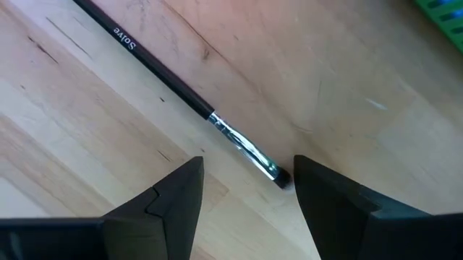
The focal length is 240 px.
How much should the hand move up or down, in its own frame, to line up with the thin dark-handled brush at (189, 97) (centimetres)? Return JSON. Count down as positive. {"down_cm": -3.2}
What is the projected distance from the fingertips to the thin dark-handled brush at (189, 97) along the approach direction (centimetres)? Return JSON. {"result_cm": 0.6}
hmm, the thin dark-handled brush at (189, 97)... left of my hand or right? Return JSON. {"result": "left"}
